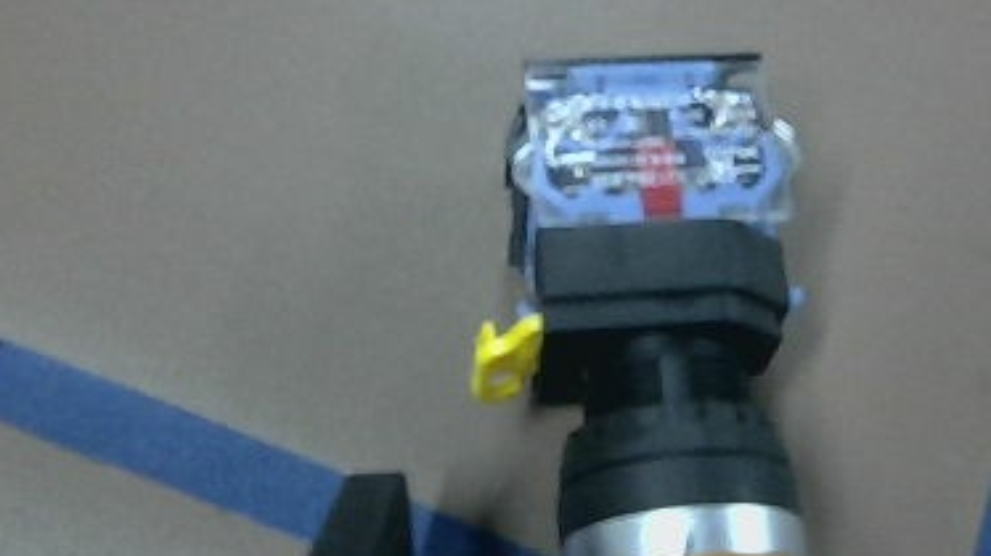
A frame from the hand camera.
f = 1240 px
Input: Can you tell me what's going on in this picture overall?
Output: What looks like a push-button switch lies on a plain brownish surface, with its clear-covered blue contact end facing up the picture and its silver-rimmed end cut off at the bottom. Strips of blue tape run across the surface. A dark piece at the bottom edge is probably part of the gripper.
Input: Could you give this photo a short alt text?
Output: An electrical switch with a small yellow tab rests on a brown surface near blue tape.
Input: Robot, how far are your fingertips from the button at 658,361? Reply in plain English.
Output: Distance from the fingertips to the button at 658,361: 0.026 metres.
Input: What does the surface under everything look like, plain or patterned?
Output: Plain, brownish-grey
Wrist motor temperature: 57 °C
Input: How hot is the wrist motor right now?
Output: The wrist motor is at 57 °C.
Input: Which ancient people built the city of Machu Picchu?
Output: The Inca
